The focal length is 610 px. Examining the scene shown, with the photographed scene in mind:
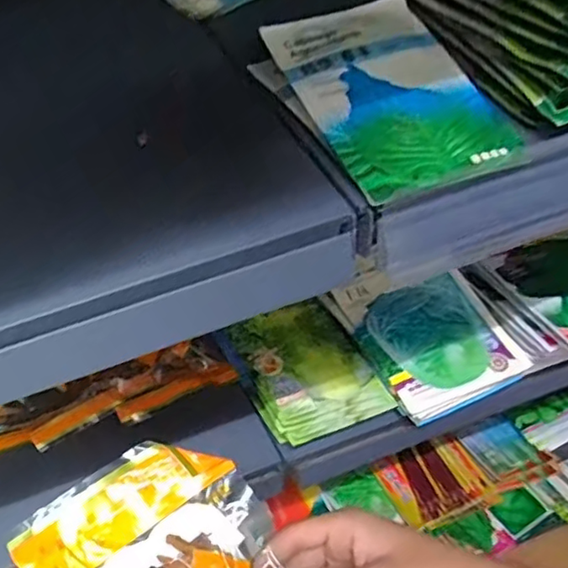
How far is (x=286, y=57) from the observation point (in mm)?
400

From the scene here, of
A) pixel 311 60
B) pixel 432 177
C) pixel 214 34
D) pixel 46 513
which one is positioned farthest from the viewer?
pixel 214 34

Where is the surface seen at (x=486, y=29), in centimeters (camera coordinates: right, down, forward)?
(10.6, -13.5, 40.0)

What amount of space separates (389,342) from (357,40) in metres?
0.320

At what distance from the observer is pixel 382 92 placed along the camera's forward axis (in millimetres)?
390

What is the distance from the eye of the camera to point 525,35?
0.379m

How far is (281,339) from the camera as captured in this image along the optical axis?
2.134ft

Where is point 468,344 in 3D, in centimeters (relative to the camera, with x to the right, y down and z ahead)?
(17.5, 6.7, 64.7)

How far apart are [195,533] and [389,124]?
0.253 metres

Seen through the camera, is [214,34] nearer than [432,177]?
No

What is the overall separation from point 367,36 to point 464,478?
748 millimetres

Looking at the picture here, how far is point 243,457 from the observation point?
60.0cm

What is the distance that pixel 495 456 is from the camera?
1.006 meters

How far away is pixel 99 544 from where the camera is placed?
308 millimetres

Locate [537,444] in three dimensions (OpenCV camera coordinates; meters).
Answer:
(0.398, 0.269, 1.048)

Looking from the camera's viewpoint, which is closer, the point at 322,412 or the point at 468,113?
the point at 468,113

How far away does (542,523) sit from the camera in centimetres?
143.6

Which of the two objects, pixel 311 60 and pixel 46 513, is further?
pixel 311 60

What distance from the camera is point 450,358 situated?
0.635 m

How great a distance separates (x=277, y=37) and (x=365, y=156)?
4.19 inches

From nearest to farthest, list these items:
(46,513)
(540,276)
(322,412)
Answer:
(46,513)
(322,412)
(540,276)

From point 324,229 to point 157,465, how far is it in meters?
0.162

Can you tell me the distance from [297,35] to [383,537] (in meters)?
0.304
